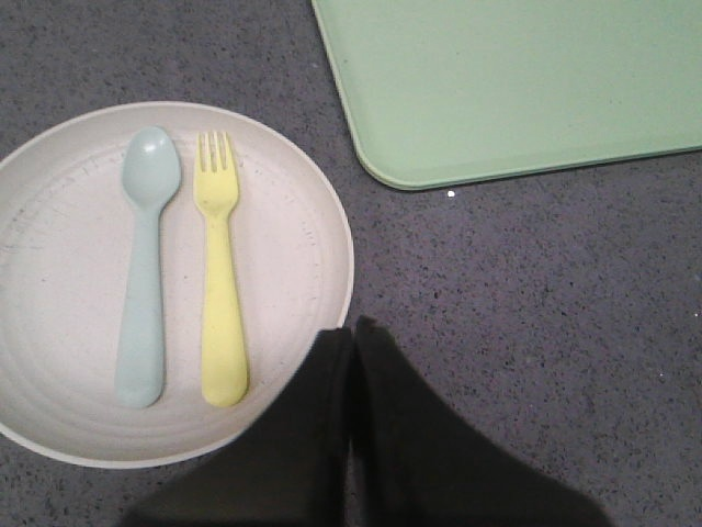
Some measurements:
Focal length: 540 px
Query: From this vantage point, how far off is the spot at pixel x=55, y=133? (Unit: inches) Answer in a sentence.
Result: Relative to the camera, the spot at pixel x=55, y=133 sits at a depth of 11.7 in.
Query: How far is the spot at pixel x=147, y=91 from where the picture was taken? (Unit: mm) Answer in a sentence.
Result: The spot at pixel x=147, y=91 sits 353 mm from the camera.
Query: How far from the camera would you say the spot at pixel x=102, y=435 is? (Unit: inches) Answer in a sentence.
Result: The camera is separated from the spot at pixel x=102, y=435 by 9.7 in.
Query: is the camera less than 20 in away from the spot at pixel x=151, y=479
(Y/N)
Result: Y.
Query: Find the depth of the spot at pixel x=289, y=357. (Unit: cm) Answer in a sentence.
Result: The camera sees the spot at pixel x=289, y=357 at a depth of 27.8 cm.
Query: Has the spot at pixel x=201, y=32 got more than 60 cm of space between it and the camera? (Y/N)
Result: N.
